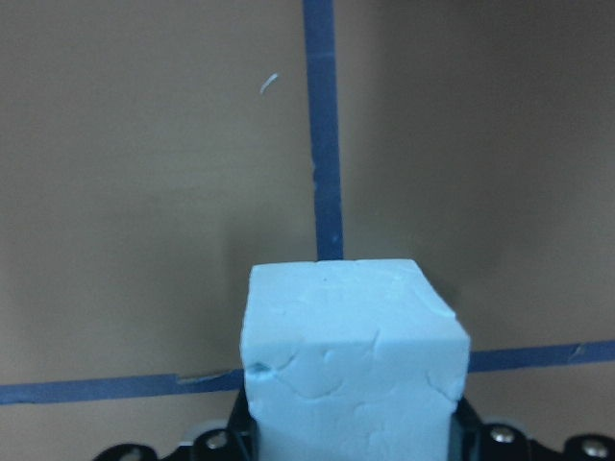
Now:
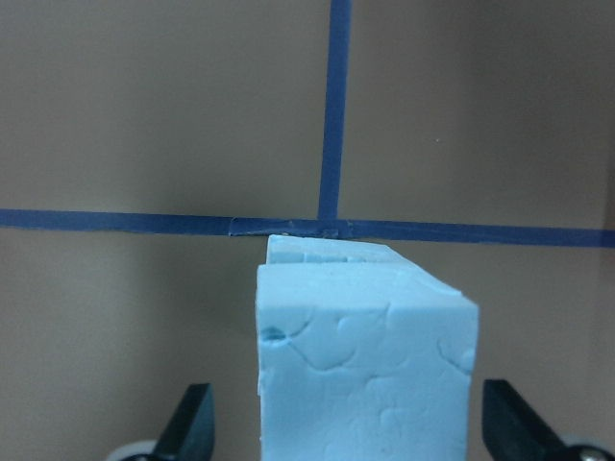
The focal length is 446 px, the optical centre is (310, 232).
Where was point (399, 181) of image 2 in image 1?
out of view
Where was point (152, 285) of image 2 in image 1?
out of view
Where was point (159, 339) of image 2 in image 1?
out of view
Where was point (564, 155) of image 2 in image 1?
out of view
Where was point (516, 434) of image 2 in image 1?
on the gripper
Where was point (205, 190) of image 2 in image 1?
out of view
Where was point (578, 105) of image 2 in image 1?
out of view
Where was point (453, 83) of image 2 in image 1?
out of view
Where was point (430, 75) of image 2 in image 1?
out of view
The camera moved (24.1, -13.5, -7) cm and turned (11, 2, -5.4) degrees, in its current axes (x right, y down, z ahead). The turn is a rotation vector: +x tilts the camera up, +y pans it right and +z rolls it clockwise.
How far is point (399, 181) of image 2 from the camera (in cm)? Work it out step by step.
Match in image 1: out of view, so can't triangulate
Depth ≈ 23.3 cm
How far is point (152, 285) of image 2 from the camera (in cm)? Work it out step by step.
Match in image 1: out of view, so can't triangulate
Depth ≈ 23.2 cm
